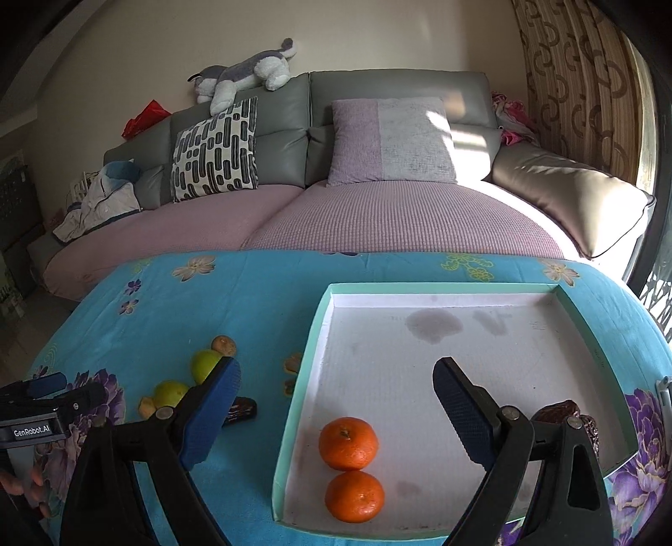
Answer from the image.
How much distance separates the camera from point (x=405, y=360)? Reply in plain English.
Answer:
Point (x=405, y=360) sits about 22.1 cm away.
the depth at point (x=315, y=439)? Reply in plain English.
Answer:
Somewhere near 17.0 cm.
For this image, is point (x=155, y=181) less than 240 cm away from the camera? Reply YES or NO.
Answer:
YES
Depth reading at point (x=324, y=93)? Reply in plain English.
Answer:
Looks like 83.4 cm.
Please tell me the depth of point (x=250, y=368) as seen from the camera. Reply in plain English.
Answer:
It's 23.2 cm away.
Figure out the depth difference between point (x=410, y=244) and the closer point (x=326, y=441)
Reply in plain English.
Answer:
Roughly 26.4 cm farther from the camera.
